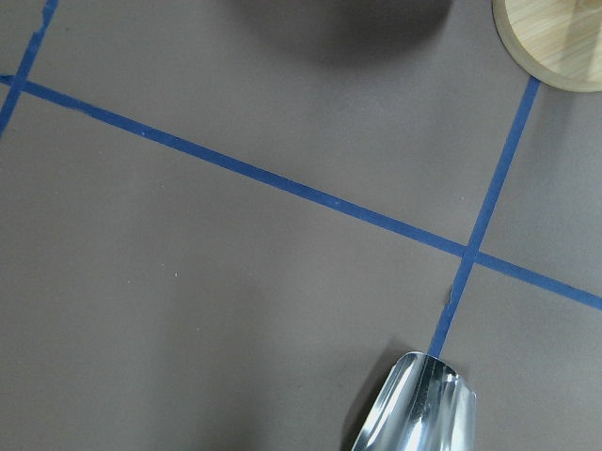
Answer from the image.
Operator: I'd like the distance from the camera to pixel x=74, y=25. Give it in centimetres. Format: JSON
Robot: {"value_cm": 35.8}
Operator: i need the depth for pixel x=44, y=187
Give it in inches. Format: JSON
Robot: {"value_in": 13.9}
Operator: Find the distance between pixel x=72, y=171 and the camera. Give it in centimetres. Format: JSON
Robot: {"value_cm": 35.4}
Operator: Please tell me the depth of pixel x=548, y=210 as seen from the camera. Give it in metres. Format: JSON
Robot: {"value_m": 0.359}
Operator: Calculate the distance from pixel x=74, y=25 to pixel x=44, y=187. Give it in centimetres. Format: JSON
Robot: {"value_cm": 13.6}
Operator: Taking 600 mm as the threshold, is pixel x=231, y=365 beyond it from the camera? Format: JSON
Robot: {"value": false}
